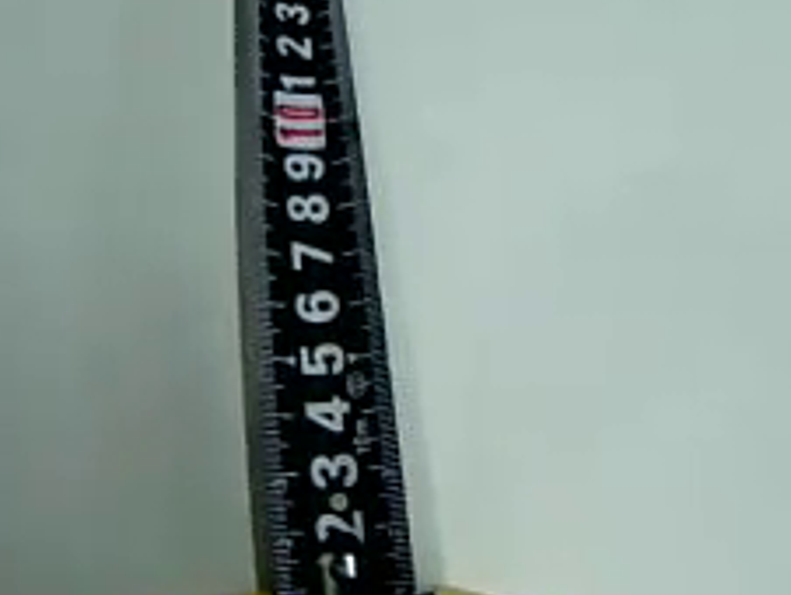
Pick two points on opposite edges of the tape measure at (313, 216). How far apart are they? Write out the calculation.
True span ≈ 2.4 cm
Edges: (241, 225), (370, 210)
Span in the image = √((370 − 241)² + (225 − 210)²) = 130 px
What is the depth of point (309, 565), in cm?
11.2
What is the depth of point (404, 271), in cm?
14.9
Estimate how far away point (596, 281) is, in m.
0.15
